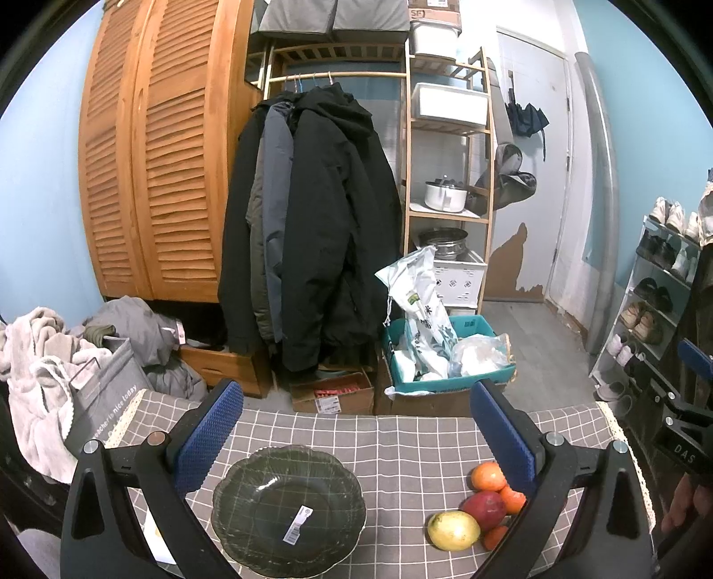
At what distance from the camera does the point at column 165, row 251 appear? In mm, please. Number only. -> 718
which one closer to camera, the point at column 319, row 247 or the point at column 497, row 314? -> point at column 319, row 247
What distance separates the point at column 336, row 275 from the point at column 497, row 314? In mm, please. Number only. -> 1390
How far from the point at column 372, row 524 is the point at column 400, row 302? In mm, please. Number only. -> 481
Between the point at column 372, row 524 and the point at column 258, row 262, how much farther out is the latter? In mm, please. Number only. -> 336
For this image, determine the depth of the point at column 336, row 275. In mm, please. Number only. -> 656
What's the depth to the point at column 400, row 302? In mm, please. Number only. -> 645
